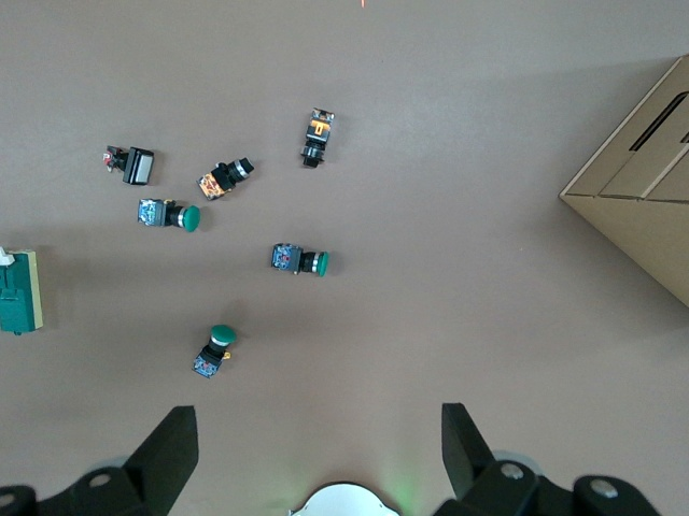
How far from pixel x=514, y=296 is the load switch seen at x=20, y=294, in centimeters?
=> My estimate is 73.3 cm.
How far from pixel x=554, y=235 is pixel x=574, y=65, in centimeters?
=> My estimate is 23.9 cm.
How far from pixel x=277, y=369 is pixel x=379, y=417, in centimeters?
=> My estimate is 18.4 cm.
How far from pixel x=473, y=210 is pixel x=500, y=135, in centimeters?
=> My estimate is 11.0 cm.
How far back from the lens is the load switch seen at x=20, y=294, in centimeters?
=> The camera is 60.4 cm from the load switch seen at x=20, y=294.
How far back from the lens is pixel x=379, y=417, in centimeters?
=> I'd say 67.6 cm.
